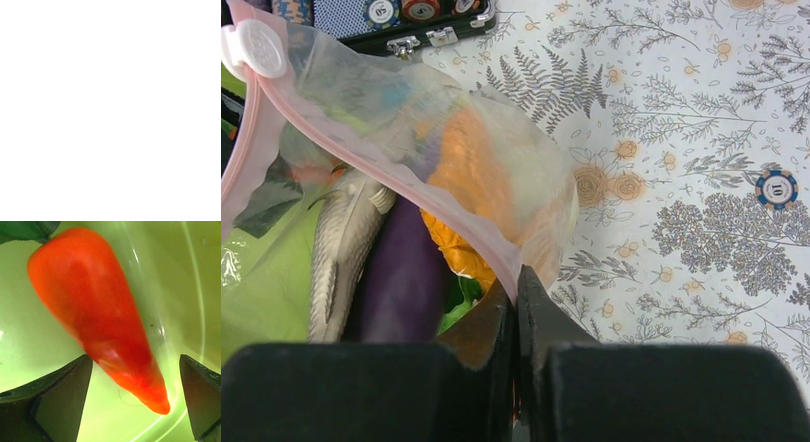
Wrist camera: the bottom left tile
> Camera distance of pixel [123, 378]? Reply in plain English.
The distance between the lens and pixel [123, 378] is 0.134 meters.
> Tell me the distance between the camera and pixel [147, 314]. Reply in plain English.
The camera is separated from pixel [147, 314] by 0.150 meters.
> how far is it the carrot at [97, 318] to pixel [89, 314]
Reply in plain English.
The straight-line distance between the carrot at [97, 318] and pixel [89, 314] is 0.005 meters.
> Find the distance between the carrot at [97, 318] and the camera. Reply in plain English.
Along the camera's viewing axis, the carrot at [97, 318] is 0.105 meters out.
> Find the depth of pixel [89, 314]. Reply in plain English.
Seen from the camera, pixel [89, 314] lies at a depth of 0.103 meters.
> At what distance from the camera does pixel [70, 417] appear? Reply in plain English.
Along the camera's viewing axis, pixel [70, 417] is 0.107 meters out.
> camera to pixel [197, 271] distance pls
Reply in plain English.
The camera's distance to pixel [197, 271] comes out to 0.099 meters.
